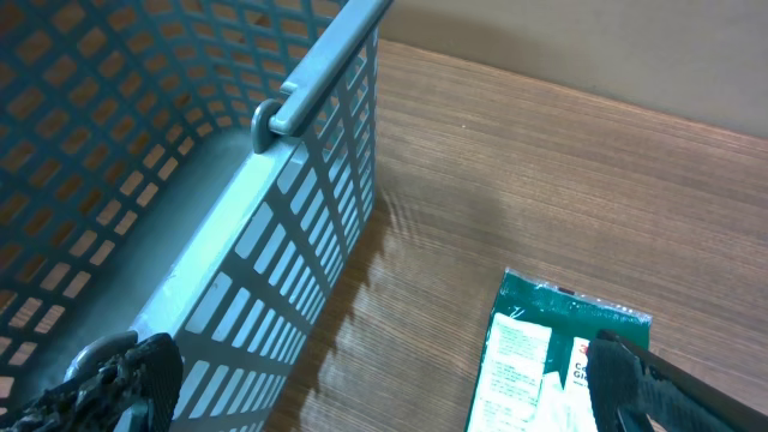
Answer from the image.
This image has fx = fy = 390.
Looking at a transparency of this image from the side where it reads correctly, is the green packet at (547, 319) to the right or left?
Right.
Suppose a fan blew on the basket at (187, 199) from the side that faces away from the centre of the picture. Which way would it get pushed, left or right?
Right.
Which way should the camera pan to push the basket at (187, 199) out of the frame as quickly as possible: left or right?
Right.
